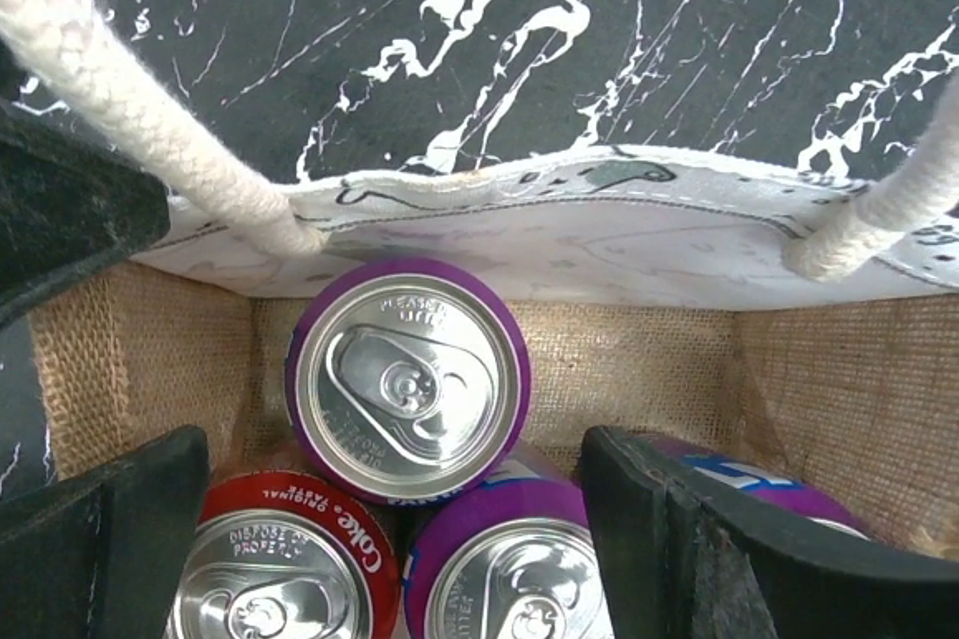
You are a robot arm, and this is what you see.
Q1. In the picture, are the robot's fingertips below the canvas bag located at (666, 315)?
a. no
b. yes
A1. b.

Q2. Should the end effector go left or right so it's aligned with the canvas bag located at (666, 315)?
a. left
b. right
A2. b.

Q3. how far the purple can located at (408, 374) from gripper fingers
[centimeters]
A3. 1.6 cm

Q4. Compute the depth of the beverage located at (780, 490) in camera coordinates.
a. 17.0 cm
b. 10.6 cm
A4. a.

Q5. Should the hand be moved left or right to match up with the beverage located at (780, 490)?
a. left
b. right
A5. b.

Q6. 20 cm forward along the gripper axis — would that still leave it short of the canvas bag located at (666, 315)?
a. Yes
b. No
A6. b.

